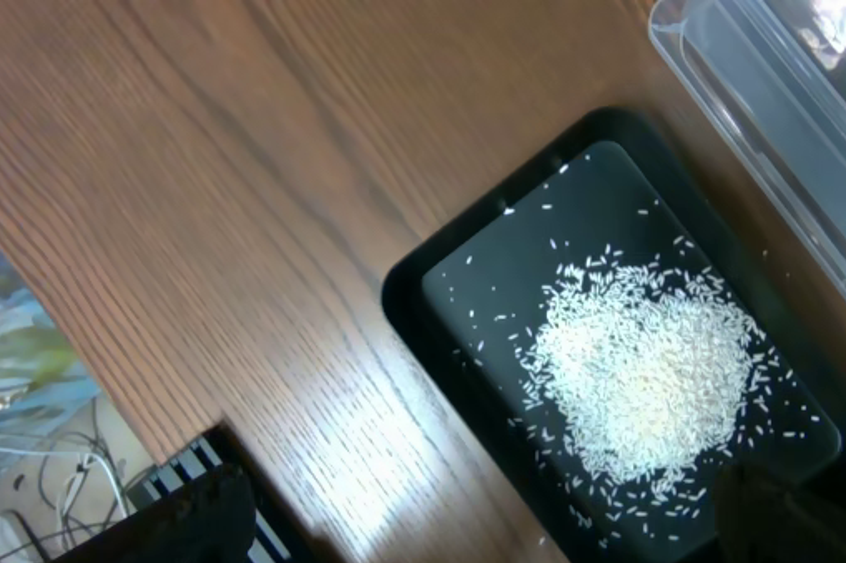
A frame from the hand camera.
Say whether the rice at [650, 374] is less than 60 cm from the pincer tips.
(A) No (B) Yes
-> (B)
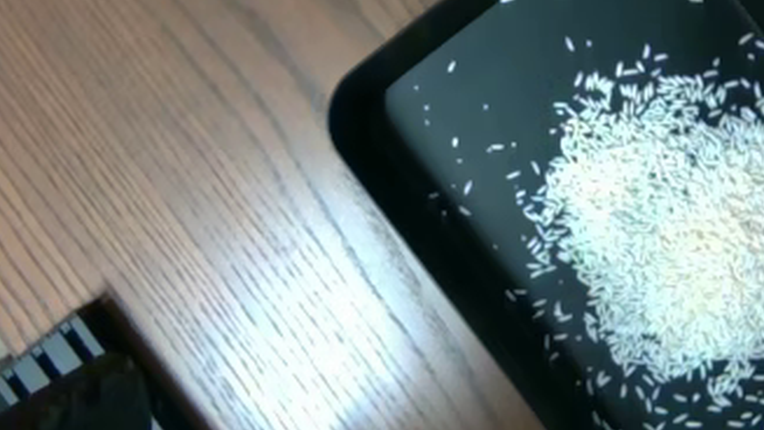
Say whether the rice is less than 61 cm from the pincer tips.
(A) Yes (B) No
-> (A)
